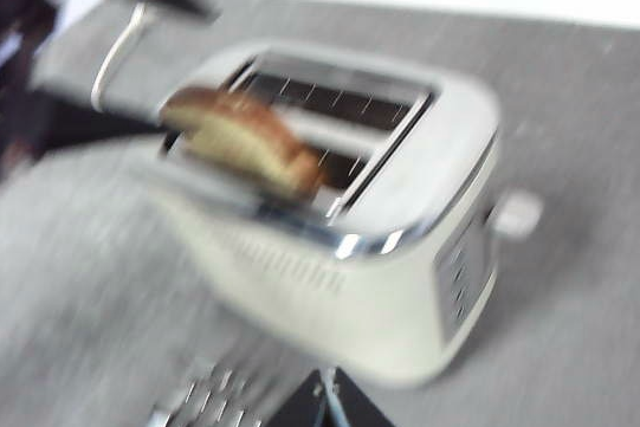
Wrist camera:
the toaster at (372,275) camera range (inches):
11.8
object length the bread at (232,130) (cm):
10.4
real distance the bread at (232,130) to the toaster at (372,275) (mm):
118
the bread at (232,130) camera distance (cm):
31.4
